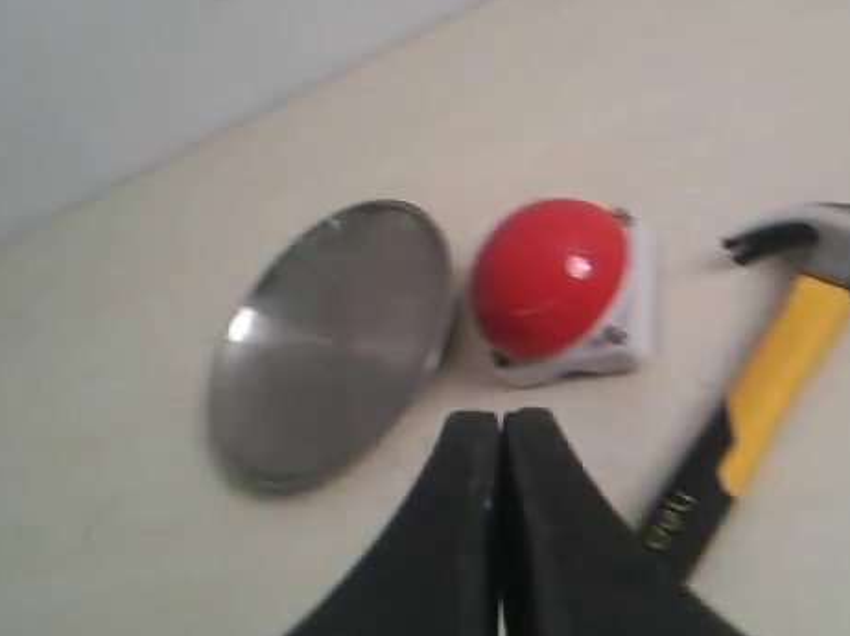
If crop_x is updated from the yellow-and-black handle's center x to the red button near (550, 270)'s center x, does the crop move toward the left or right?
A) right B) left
B
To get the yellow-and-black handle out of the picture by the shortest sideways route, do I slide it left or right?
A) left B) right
B
